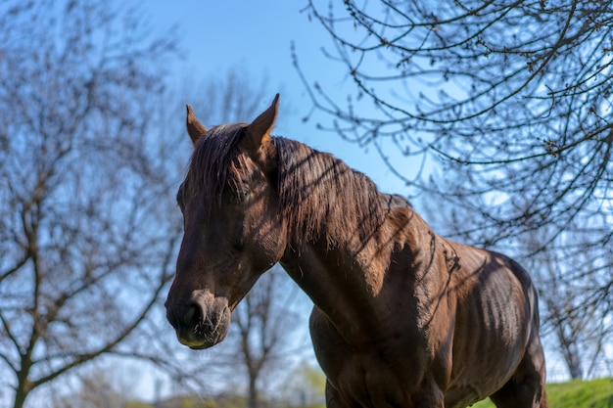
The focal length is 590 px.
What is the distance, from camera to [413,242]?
11.1ft

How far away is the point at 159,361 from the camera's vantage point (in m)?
12.9

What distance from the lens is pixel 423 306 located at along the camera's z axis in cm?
312

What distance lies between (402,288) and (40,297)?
9915mm

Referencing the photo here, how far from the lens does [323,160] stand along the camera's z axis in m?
3.06

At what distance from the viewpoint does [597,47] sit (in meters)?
3.91

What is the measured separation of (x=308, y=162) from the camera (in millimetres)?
2943

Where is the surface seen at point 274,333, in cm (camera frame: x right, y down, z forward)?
(-114, 464, 2103)

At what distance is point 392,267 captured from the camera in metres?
3.27

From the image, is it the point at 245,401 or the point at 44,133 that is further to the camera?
the point at 245,401

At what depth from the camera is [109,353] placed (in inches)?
489

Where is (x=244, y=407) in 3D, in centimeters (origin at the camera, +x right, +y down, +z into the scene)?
(-153, 502, 1443)

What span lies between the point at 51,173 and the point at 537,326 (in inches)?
372

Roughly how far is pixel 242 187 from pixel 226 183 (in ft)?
0.24

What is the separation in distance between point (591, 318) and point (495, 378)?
2048 mm

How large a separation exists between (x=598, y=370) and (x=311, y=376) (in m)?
31.0

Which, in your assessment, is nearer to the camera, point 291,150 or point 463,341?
point 291,150

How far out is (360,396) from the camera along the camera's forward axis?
3.11 metres

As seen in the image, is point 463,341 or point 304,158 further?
point 463,341

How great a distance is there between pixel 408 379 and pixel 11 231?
9.94m

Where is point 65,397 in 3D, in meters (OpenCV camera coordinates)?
(-4.74, 3.81, 11.50)

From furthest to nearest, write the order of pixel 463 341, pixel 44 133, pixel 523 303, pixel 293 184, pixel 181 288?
1. pixel 44 133
2. pixel 523 303
3. pixel 463 341
4. pixel 293 184
5. pixel 181 288

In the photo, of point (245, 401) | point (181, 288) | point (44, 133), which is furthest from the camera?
point (245, 401)
